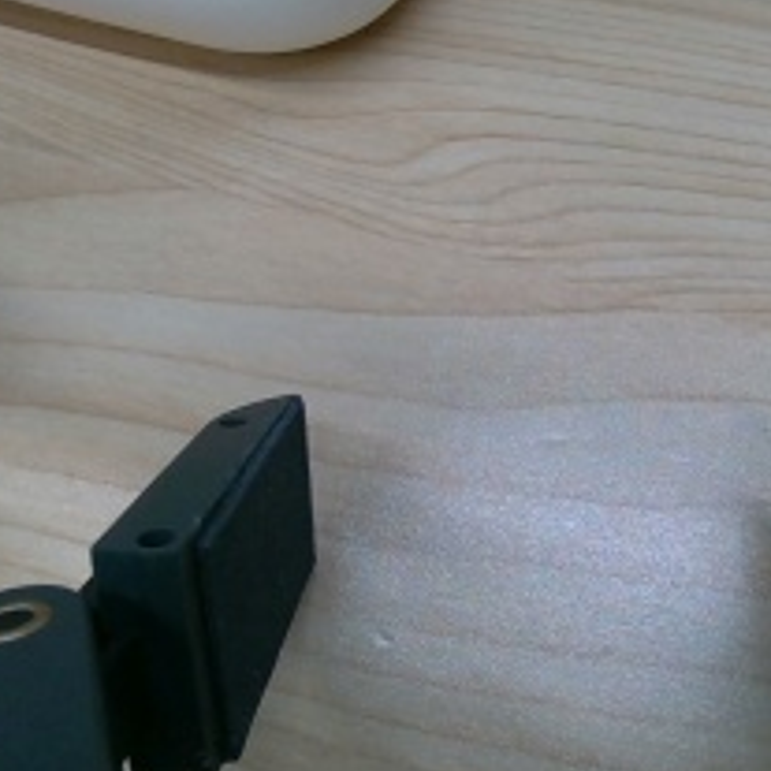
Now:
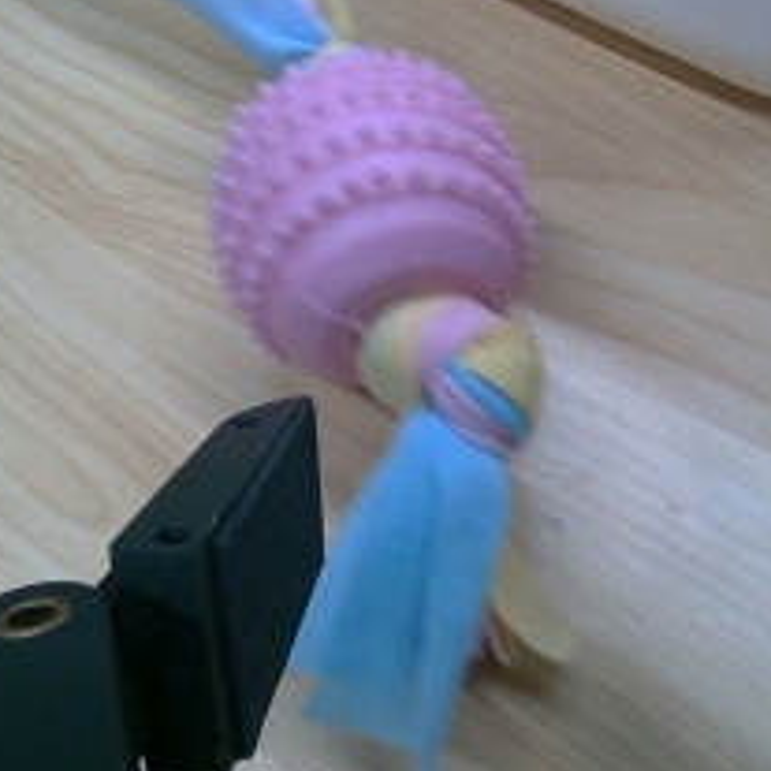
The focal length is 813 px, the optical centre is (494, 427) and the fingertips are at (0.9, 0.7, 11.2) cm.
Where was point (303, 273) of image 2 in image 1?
out of view
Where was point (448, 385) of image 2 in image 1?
out of view
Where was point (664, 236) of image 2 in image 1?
[119, 253]
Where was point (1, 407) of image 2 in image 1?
out of view
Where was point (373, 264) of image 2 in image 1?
out of view
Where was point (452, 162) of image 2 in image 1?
out of view
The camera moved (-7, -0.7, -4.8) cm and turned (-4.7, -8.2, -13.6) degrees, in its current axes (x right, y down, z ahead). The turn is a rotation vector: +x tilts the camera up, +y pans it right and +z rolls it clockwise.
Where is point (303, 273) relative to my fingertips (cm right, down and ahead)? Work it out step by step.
In image 1: out of view, so can't triangulate
Estimated depth ≈ 12.9 cm
Right of the camera = (x - centre x) × depth / focal length = (303 - 494) × 12.9 / 813 = -3.0 cm
Down from the camera = (y - centre y) × depth / focal length = (273 - 427) × 12.9 / 813 = -2.4 cm
Offset = (right, down, depth) - fingertips = (-3.0, -2.4, 12.9) - (0.9, 0.7, 11.2) = (-3.9, -3.1, 1.7) cm
Between the fingers? no
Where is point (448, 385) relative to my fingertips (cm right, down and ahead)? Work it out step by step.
In image 1: out of view, so can't triangulate
Estimated depth ≈ 12.3 cm
Right of the camera = (x - centre x) × depth / focal length = (448 - 494) × 12.3 / 813 = -0.7 cm
Down from the camera = (y - centre y) × depth / focal length = (385 - 427) × 12.3 / 813 = -0.6 cm
Offset = (right, down, depth) - fingertips = (-0.7, -0.6, 12.3) - (0.9, 0.7, 11.2) = (-1.6, -1.3, 1.1) cm
Between the fingers? maybe
